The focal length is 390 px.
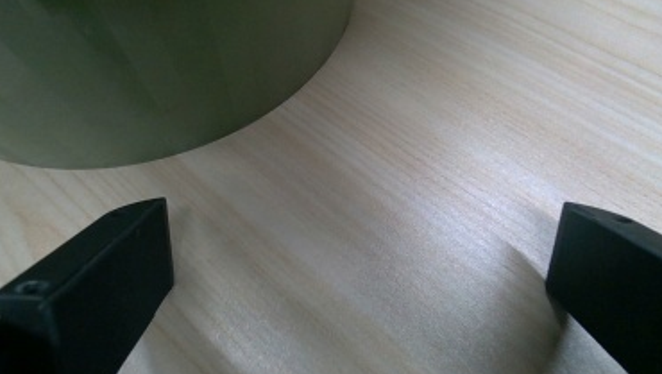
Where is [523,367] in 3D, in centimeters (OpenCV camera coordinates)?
(4.5, 4.3, 9.3)

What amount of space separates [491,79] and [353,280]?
0.257 feet

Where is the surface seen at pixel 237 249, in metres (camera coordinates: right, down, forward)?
(-0.025, 0.017, 0.102)

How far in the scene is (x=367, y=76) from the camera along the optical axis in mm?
126

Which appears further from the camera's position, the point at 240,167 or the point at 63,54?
the point at 240,167

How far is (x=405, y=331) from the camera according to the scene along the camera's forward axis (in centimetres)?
9.4

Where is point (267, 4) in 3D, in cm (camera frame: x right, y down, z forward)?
(-1.6, -4.5, 9.5)

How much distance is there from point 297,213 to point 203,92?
0.042 meters

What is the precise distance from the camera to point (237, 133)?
0.392ft

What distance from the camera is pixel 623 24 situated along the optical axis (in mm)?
137

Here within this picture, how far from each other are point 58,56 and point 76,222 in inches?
1.94

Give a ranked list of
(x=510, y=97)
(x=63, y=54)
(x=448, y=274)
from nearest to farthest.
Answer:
(x=63, y=54)
(x=448, y=274)
(x=510, y=97)

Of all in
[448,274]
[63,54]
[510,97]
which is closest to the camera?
[63,54]

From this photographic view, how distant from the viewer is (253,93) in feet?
0.376

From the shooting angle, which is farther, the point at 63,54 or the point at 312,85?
the point at 312,85

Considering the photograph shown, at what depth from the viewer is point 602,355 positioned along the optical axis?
95mm

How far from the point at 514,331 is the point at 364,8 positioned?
116mm

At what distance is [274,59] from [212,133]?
1.16 inches

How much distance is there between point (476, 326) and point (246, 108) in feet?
0.285

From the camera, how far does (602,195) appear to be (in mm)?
108

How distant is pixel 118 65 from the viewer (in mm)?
86

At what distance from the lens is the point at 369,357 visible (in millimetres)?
92
